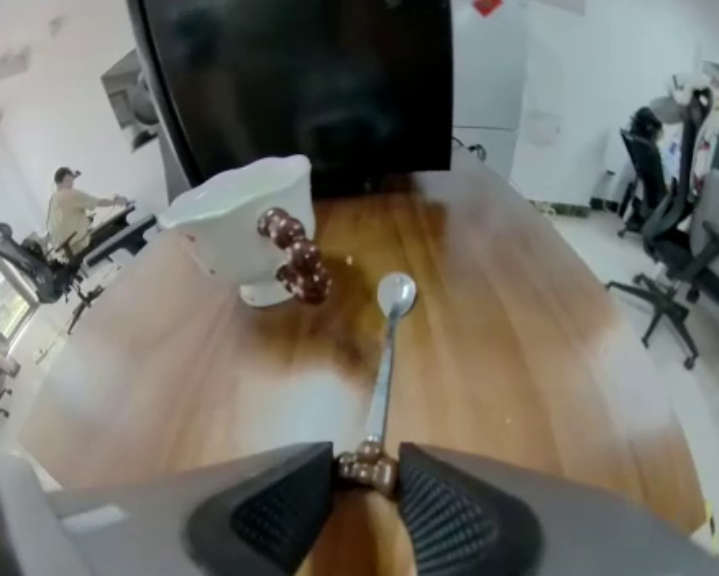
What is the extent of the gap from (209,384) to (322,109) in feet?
1.029

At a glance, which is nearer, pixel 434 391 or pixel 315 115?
pixel 434 391

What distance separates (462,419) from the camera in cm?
10.8

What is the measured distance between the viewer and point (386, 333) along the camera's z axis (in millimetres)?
155

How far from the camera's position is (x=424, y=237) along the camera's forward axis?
0.235m

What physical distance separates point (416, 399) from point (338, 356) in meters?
0.054

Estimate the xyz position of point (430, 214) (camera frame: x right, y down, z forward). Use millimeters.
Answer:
(79, -84, 269)

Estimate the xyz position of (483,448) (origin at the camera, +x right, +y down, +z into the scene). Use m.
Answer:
(0.061, 0.076, 0.095)

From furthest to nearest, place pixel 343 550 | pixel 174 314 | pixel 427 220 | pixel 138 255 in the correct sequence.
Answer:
pixel 138 255
pixel 427 220
pixel 174 314
pixel 343 550

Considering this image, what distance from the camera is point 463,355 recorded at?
135 millimetres

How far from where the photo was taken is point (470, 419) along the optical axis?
0.107 meters

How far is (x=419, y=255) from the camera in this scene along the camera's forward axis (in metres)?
0.213

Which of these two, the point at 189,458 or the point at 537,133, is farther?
the point at 537,133

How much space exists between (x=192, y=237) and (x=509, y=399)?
208mm

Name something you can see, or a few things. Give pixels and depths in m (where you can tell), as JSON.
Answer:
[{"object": "table", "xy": [558, 378], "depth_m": 0.114}, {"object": "brown beaded handle", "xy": [293, 256]}, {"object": "cup", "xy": [243, 227], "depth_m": 0.141}, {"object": "spoon", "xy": [386, 365]}]

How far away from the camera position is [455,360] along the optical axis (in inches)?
5.26

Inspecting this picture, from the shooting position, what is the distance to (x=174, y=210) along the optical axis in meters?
0.150

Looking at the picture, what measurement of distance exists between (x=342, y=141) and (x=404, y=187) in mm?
103
